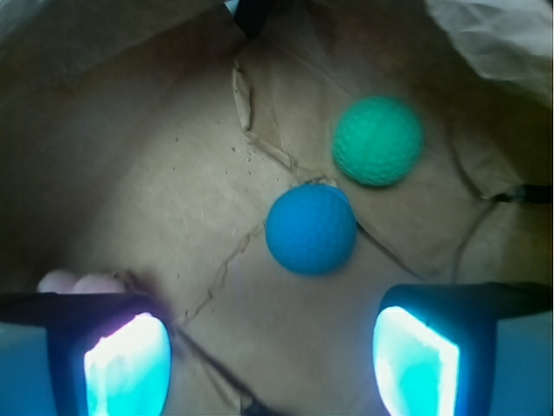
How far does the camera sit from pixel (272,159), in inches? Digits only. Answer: 6.1
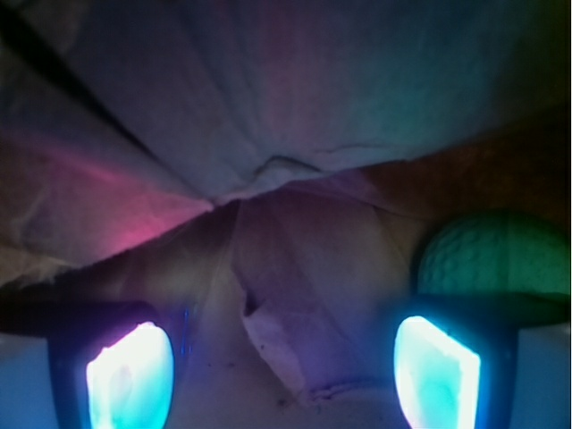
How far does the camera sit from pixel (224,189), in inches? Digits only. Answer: 3.3
